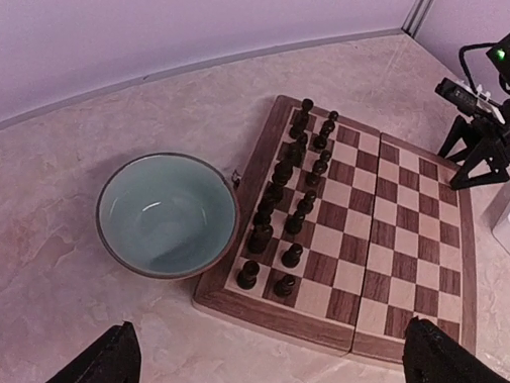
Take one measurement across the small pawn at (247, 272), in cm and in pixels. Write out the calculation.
True span ≈ 2.5 cm
Opposite edges: (244, 288), (251, 260)
Span in the image = sqrt((251 - 244)^2 + (288 - 260)^2) = 29 px
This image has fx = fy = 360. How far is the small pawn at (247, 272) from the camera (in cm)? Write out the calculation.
Distance = focal length * true span / span in the image = 360 * 2.5 / 29 = 31.0 cm
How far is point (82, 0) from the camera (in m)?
0.357
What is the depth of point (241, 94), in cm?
48.5
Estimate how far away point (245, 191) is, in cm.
37.1
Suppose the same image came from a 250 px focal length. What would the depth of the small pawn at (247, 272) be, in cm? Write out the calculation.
Distance = focal length * true span / span in the image = 250 * 2.5 / 29 = 21.6 cm
